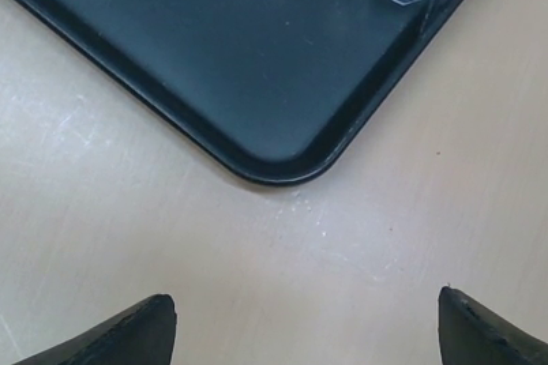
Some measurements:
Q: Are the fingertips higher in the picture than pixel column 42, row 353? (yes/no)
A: Yes.
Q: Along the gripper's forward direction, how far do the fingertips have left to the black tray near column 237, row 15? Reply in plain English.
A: Measured along the approach axis, the fingertips are short of the black tray near column 237, row 15 by 19.1 centimetres.
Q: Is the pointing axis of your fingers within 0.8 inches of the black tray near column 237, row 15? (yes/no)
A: No.
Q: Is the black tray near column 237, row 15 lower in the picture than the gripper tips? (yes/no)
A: No.
